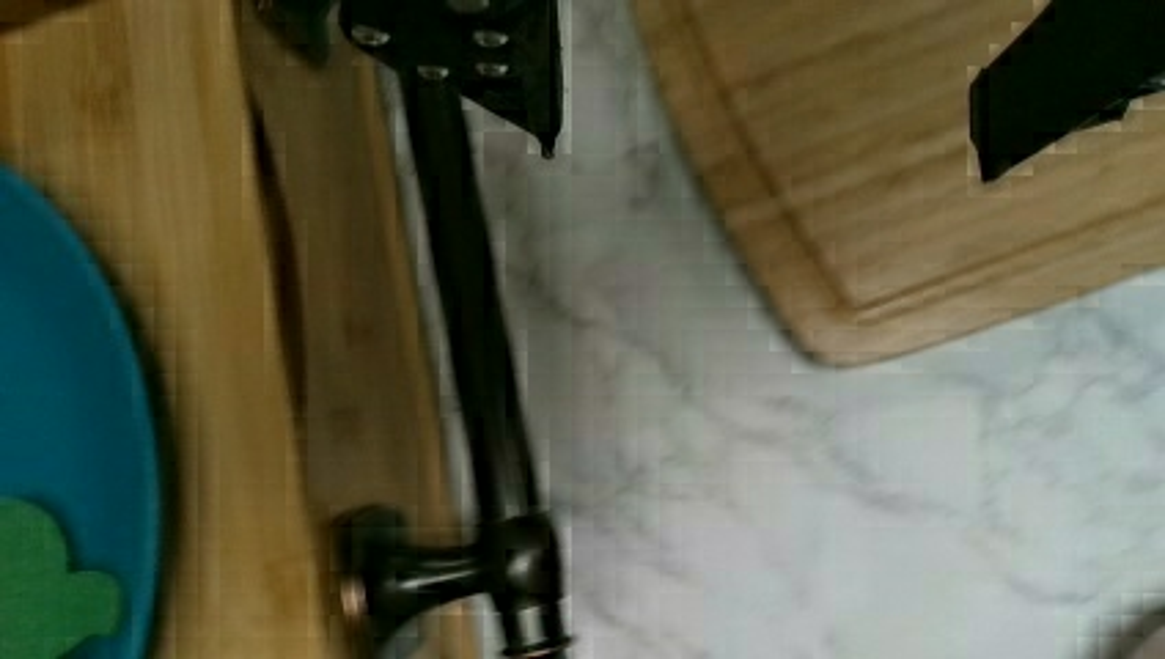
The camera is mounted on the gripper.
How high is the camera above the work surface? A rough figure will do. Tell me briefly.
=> It's 359 mm up.
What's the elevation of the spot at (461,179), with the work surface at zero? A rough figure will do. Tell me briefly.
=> It's 89 mm up.
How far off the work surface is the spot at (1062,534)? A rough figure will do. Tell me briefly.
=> It's 0 mm up.
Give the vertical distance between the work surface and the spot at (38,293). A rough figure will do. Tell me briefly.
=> It's 146 mm up.
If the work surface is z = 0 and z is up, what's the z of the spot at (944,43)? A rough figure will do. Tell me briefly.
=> Its height is 17 mm.
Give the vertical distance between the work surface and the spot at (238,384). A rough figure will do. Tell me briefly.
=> Its height is 133 mm.
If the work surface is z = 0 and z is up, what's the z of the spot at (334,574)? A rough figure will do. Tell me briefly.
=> Its height is 118 mm.
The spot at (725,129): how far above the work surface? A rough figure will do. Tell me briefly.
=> It's 16 mm up.
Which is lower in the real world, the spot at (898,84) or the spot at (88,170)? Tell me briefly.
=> The spot at (898,84) is lower.
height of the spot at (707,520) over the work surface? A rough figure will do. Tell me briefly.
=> Its height is 0 mm.
